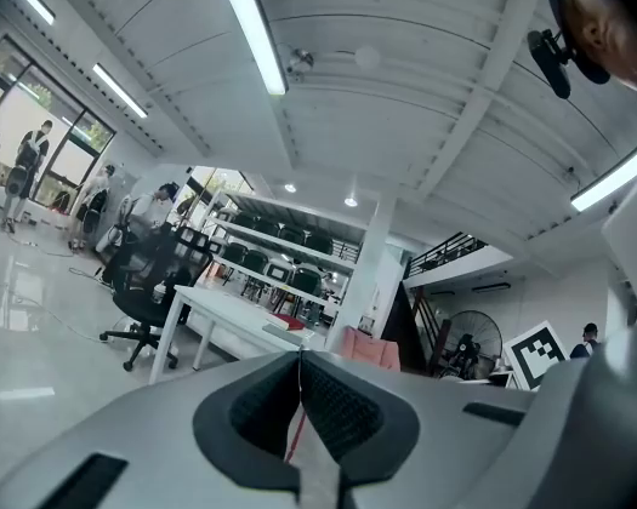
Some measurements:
How far is it from pixel <295, 242> over to pixel <411, 337>, in m? Roughly is fine. 4.8
hey which is further back, pixel <295, 242> or pixel <186, 146> pixel <186, 146>
Between pixel <454, 188> and pixel <411, 337>, which is at greater depth? pixel <411, 337>
camera distance: pixel <242, 96> less than pixel <331, 181>? Yes.
